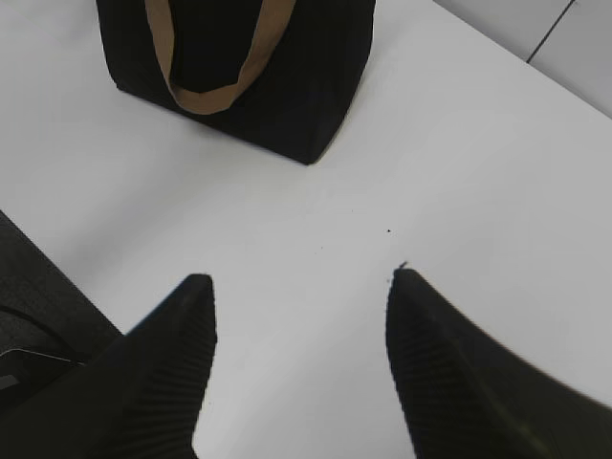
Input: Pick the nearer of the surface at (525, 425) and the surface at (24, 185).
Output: The surface at (525, 425).
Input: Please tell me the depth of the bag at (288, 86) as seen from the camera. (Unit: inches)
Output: 17.6 inches.
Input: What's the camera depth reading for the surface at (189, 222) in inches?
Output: 19.1 inches.
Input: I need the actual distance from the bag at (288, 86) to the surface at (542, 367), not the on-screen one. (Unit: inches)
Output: 14.0 inches.
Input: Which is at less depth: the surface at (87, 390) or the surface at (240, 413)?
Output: The surface at (87, 390).
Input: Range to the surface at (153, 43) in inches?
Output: 18.1 inches.
